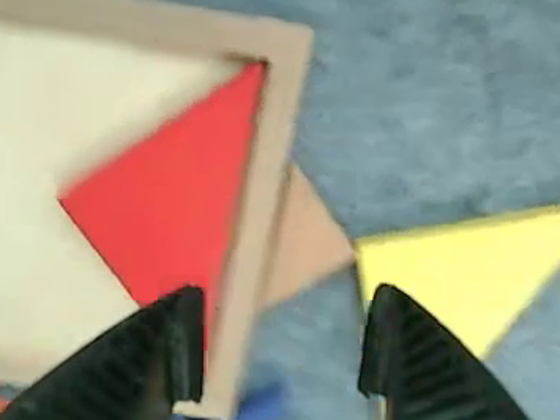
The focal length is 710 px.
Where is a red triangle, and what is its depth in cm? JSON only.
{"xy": [172, 206], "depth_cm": 19.8}
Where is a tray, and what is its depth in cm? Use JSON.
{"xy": [68, 2], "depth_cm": 18.4}
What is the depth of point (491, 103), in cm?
19.6
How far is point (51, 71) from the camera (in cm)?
19.4
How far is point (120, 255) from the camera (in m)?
0.202
